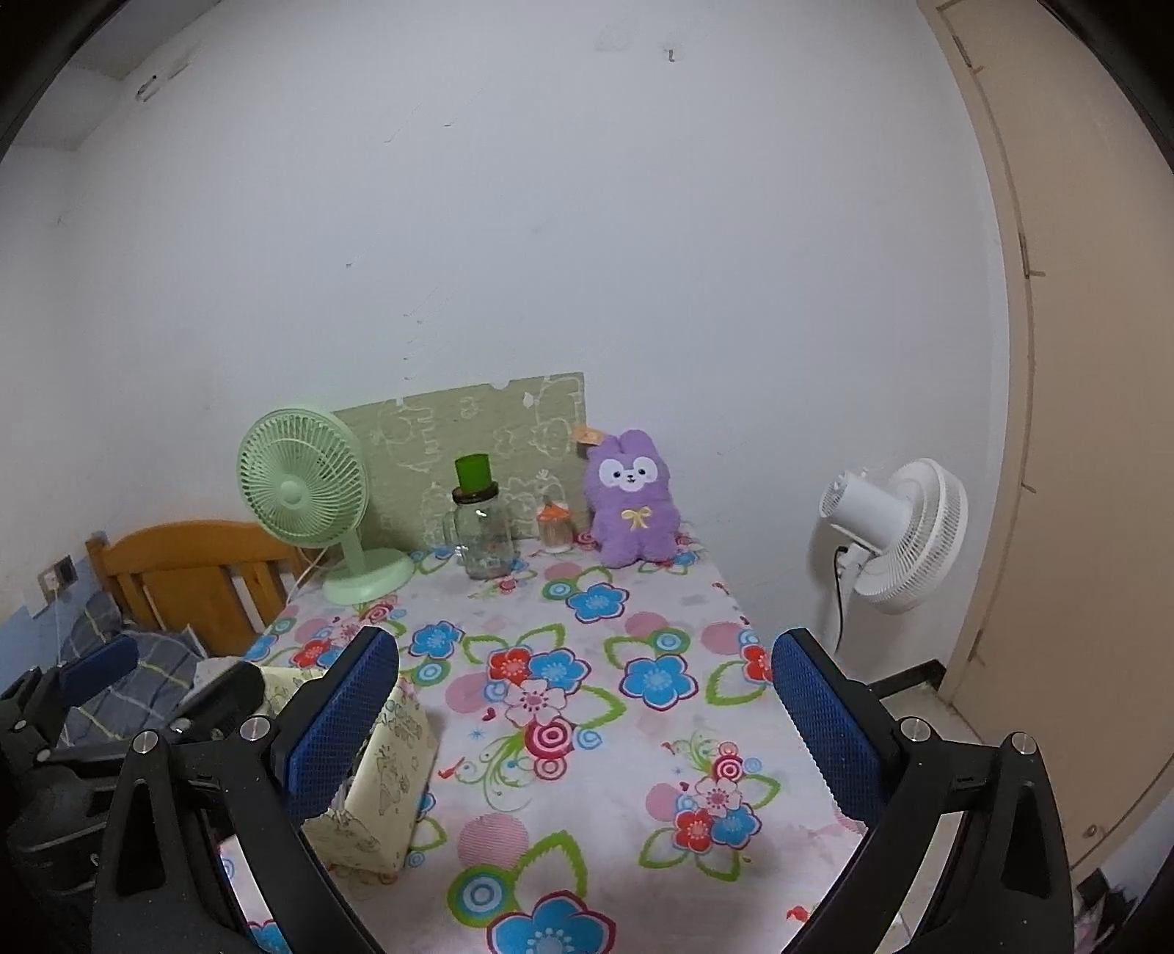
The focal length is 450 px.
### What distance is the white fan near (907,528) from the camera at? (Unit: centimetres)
around 61.6 centimetres

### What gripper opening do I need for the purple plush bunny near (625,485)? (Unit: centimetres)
around 12.0 centimetres

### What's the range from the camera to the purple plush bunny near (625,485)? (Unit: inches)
around 26.7 inches

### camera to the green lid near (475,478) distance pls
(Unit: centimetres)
around 63.8 centimetres

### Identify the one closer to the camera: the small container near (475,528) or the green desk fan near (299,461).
the green desk fan

